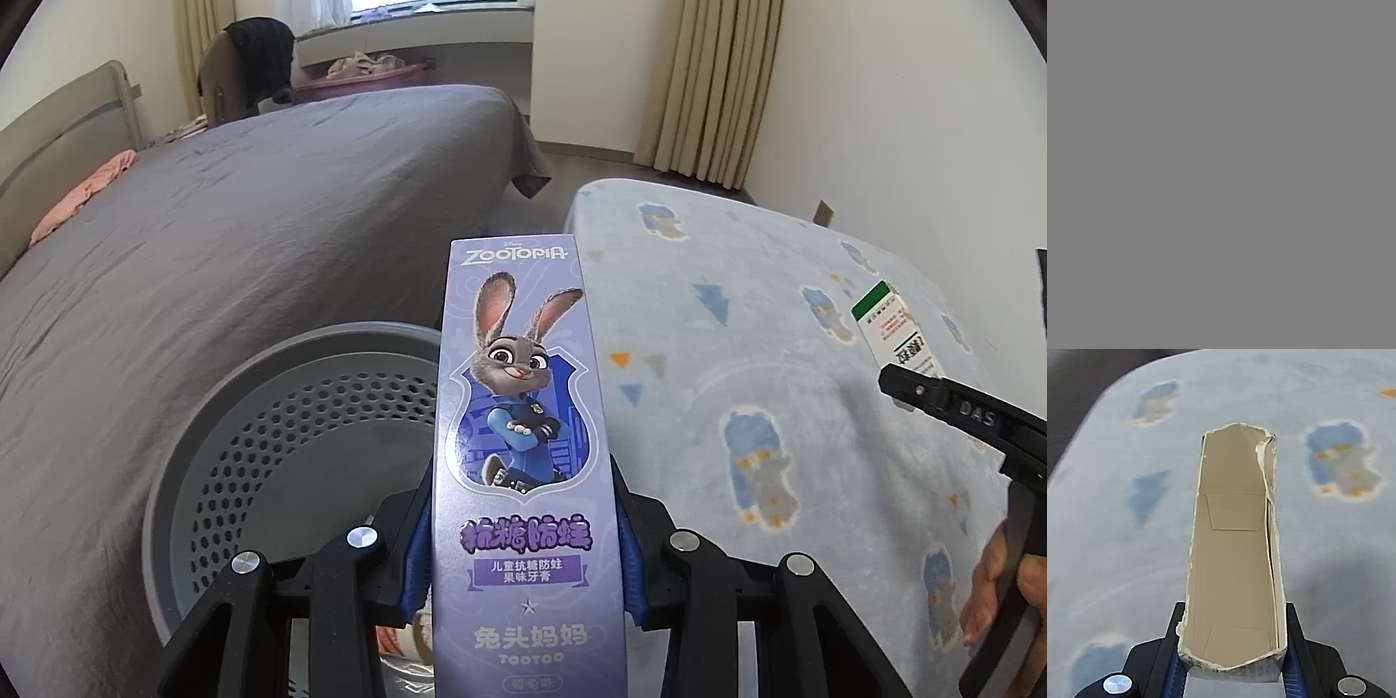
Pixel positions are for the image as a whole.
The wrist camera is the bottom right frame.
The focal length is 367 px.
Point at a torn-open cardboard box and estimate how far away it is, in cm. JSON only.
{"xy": [1237, 555], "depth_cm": 11.0}
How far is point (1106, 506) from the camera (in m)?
0.28
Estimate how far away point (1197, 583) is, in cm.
10.5
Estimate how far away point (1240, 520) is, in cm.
11.4
